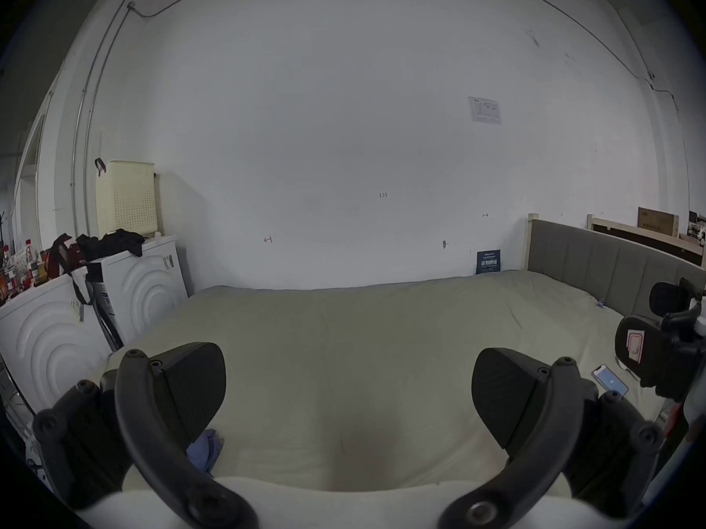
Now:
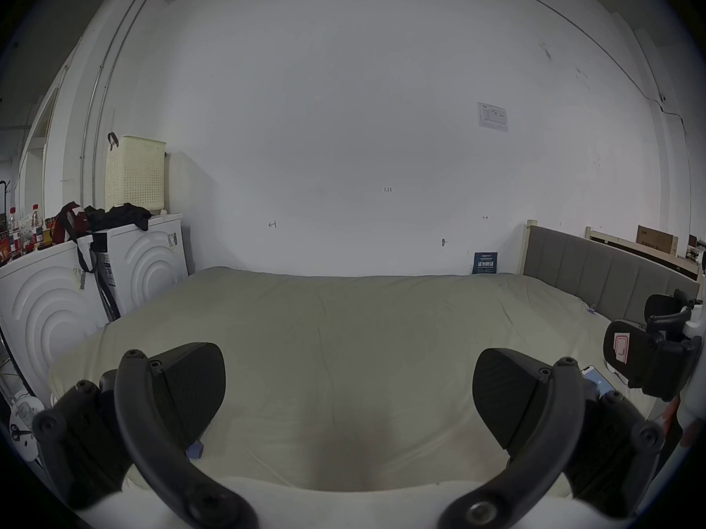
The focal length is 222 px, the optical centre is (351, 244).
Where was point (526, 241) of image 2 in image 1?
[528, 236]
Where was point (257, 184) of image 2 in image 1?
[249, 199]
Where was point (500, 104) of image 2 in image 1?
[491, 96]
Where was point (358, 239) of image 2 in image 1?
[356, 248]
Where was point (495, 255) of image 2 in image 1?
[498, 253]
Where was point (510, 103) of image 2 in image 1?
[502, 94]
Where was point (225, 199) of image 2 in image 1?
[218, 216]
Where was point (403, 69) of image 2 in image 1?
[389, 69]
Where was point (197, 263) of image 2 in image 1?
[196, 284]
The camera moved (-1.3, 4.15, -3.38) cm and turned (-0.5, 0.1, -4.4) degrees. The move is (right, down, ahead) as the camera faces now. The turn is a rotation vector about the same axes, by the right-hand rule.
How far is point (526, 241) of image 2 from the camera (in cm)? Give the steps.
Same point in image 1: (528, 236)
Lens distortion: too large to triangulate
Depth by eye ≈ 113.1 cm
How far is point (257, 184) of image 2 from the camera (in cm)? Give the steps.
Same point in image 1: (249, 199)
Lens distortion: too large to triangulate
Depth by eye ≈ 116.3 cm
